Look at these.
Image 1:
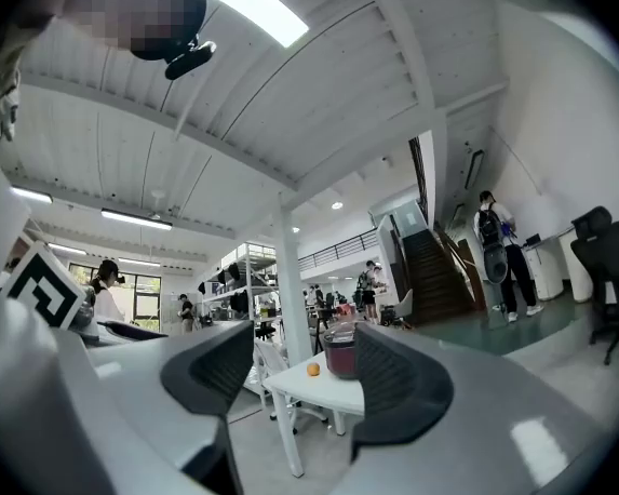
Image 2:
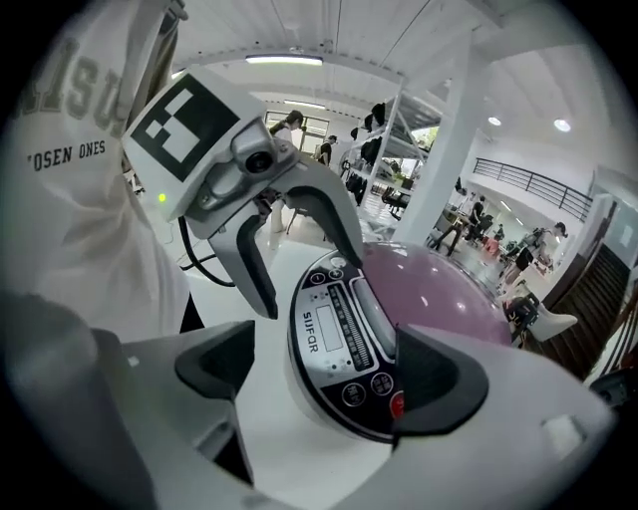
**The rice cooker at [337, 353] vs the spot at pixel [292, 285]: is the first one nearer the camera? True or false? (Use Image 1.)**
True

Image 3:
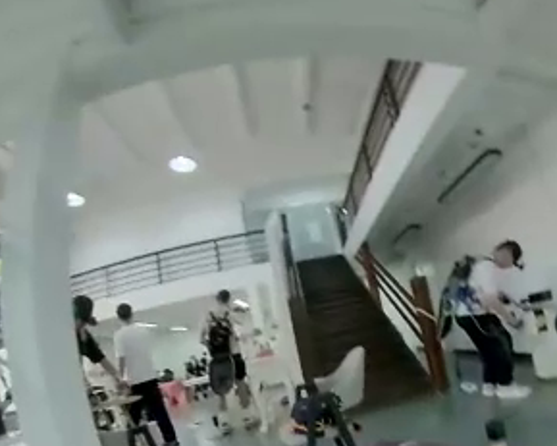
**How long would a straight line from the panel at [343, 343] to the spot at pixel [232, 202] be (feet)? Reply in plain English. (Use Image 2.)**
Taking depth into account, the panel at [343, 343] and the spot at pixel [232, 202] are 0.5 feet apart.

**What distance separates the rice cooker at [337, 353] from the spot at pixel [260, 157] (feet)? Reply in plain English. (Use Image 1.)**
The distance of the rice cooker at [337, 353] from the spot at pixel [260, 157] is about 6.9 feet.

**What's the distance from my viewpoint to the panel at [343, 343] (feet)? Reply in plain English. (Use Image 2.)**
The panel at [343, 343] appears at a camera distance of 0.3 feet.

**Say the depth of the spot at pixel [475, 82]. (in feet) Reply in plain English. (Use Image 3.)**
The camera sees the spot at pixel [475, 82] at a depth of 5.6 feet.

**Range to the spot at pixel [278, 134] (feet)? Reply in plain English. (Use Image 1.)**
Relative to the camera, the spot at pixel [278, 134] sits at a depth of 5.1 feet.

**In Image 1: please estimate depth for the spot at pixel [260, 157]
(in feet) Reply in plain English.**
The depth of the spot at pixel [260, 157] is 5.9 feet.

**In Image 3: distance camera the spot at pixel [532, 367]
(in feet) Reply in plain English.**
The z-distance from the camera to the spot at pixel [532, 367] is 6.5 feet.

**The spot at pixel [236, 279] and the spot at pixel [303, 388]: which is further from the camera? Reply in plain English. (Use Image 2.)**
As for the spot at pixel [236, 279] and the spot at pixel [303, 388], the farther away is the spot at pixel [236, 279].

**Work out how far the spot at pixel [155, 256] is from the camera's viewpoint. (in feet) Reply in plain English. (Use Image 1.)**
The camera sees the spot at pixel [155, 256] at a depth of 10.8 feet.

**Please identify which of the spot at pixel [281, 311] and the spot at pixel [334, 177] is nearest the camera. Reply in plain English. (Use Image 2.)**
Looking at the spot at pixel [281, 311] and the spot at pixel [334, 177], what sits nearer the lens is the spot at pixel [334, 177].

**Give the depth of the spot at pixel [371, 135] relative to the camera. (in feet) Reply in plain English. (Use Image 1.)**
The spot at pixel [371, 135] appears at a camera distance of 5.3 feet.

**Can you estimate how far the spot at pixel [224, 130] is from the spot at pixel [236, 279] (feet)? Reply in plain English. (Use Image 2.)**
The 3D distance between the spot at pixel [236, 279] and the spot at pixel [224, 130] comes to 0.4 feet.

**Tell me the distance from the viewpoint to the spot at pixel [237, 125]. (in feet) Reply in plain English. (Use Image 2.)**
The spot at pixel [237, 125] is at a depth of 0.3 feet.

